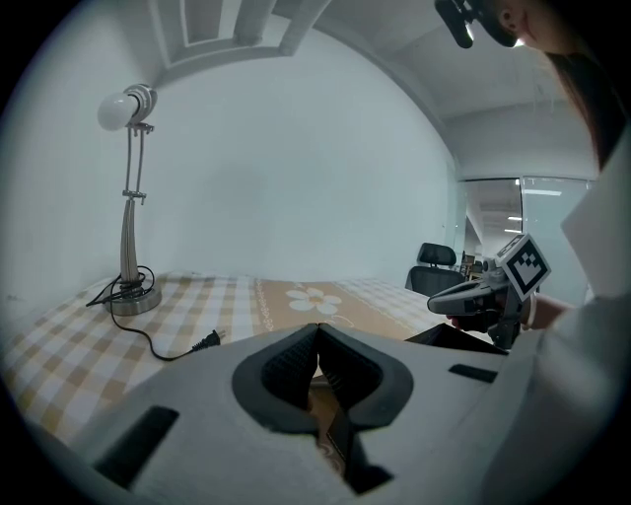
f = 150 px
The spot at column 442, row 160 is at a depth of 47.5 inches.
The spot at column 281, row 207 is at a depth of 21.0 inches.
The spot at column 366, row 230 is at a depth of 29.3 inches.
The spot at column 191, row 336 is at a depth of 7.7 inches.
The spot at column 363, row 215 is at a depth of 28.5 inches.
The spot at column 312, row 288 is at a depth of 21.4 inches.
